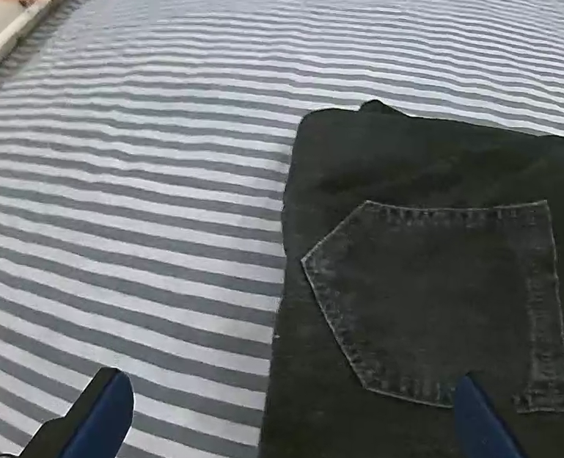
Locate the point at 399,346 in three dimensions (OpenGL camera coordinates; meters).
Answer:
(0.051, -0.051, -0.188)

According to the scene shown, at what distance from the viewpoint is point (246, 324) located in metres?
0.236

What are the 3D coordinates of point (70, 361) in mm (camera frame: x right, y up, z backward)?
(-118, -72, -224)

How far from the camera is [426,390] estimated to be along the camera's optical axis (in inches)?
6.99

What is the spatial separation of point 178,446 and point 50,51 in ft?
1.631

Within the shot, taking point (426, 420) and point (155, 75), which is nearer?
point (426, 420)

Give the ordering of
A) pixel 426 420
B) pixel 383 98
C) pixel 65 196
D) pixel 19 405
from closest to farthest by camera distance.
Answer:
1. pixel 426 420
2. pixel 19 405
3. pixel 65 196
4. pixel 383 98

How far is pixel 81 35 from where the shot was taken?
495mm

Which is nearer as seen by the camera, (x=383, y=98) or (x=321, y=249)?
(x=321, y=249)

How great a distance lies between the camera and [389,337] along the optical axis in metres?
0.191

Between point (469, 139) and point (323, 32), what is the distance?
0.255m

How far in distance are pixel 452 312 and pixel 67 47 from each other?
20.20 inches

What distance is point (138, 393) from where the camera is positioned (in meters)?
0.212

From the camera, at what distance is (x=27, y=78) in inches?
17.32

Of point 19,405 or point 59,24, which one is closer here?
point 19,405

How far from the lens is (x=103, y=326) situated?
238 millimetres

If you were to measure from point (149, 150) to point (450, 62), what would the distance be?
0.290 meters

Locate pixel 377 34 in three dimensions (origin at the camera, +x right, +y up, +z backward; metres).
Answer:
(0.098, 0.204, -0.435)

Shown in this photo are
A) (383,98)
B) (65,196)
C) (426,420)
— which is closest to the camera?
(426,420)

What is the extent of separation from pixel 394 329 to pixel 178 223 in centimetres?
15.5

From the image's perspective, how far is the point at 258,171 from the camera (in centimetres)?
31.0

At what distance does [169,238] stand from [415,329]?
0.160 metres

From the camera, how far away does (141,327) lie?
0.237m
